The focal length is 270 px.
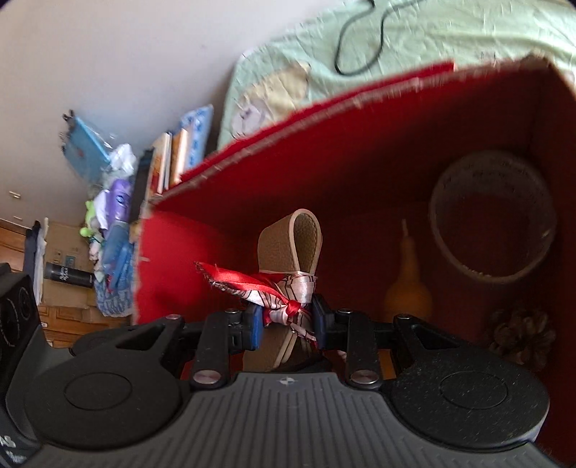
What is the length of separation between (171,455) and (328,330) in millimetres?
72

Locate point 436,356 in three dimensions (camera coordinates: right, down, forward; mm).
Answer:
(40, 32, 61)

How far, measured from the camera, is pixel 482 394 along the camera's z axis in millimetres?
44

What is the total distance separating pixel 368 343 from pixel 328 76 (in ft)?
1.148

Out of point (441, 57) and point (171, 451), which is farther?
point (441, 57)

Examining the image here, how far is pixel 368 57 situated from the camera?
0.283 m

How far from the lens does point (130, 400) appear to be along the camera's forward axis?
0.146 feet

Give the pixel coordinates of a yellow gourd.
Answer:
[406, 288]

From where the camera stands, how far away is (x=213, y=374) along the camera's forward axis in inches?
2.29

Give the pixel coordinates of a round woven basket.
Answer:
[493, 216]

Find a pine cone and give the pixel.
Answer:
(521,335)

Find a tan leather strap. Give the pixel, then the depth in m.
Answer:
(288, 245), 0.128 m

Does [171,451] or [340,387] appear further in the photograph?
[340,387]

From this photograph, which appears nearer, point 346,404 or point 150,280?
point 346,404

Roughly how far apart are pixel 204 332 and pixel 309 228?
8.1 centimetres

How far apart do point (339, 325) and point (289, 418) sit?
55 millimetres

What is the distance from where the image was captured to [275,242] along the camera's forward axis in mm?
135

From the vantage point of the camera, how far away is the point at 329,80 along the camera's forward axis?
0.312 meters

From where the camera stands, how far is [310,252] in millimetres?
136

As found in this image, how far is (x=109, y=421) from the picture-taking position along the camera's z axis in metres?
0.036

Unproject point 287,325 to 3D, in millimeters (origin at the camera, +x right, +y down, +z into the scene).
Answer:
(-2, 39, 118)
